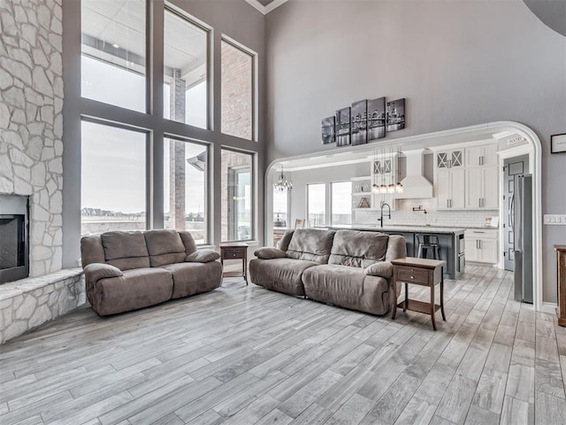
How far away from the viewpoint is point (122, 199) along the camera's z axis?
467 centimetres

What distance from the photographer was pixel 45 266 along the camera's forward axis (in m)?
3.66

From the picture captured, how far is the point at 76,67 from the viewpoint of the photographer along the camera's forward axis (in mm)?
4070

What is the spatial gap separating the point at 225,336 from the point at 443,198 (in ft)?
22.6

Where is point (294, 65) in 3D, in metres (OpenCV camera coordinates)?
(0.24, -3.12, 6.32)

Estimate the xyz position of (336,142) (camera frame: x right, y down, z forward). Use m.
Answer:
(1.01, -1.31, 5.60)

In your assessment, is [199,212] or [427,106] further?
[199,212]

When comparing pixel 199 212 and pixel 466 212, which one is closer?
pixel 199 212

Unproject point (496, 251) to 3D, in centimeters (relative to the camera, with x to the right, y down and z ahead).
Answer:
(487, 90, 676)

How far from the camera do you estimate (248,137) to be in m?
6.63

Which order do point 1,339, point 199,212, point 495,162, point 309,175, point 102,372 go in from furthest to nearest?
1. point 309,175
2. point 495,162
3. point 199,212
4. point 1,339
5. point 102,372

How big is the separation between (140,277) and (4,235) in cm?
146

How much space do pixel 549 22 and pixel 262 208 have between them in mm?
5316

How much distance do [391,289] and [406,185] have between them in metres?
5.27

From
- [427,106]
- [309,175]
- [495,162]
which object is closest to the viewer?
[427,106]

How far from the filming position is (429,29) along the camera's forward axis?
457 cm

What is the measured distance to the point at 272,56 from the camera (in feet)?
22.1

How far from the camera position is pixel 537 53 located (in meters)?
3.70

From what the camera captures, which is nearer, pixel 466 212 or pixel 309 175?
pixel 466 212

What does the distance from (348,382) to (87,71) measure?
16.7 ft

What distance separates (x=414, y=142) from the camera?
15.8 feet

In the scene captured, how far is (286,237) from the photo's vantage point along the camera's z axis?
520 centimetres

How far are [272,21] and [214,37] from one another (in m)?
1.70
